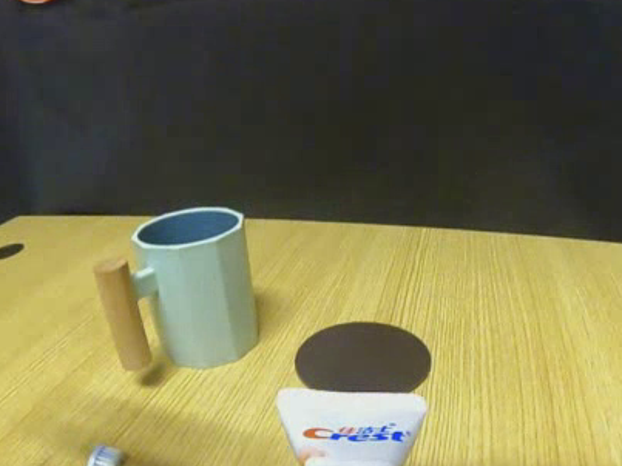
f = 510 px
depth to the surface at column 534, row 196:
46.1 cm.
closer to viewer the surface at column 473, row 289 vs the surface at column 297, row 142:
The surface at column 473, row 289.
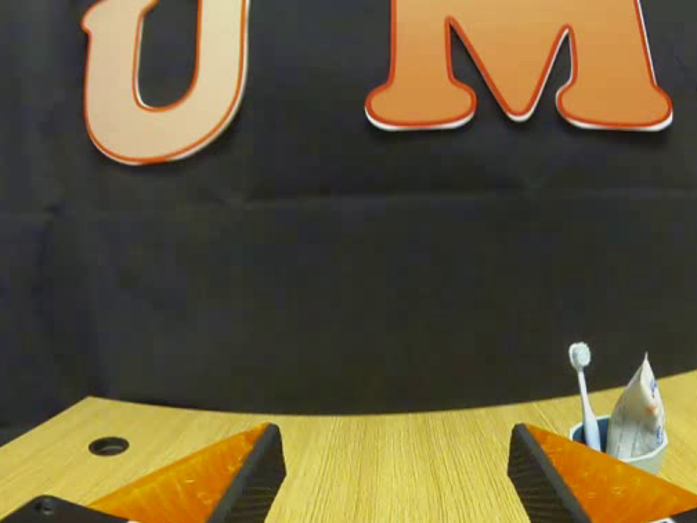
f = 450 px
depth to the surface at column 136, row 262:
46.7 cm.
closer to viewer the surface at column 538, row 127 vs the surface at column 114, row 215:
The surface at column 538, row 127.
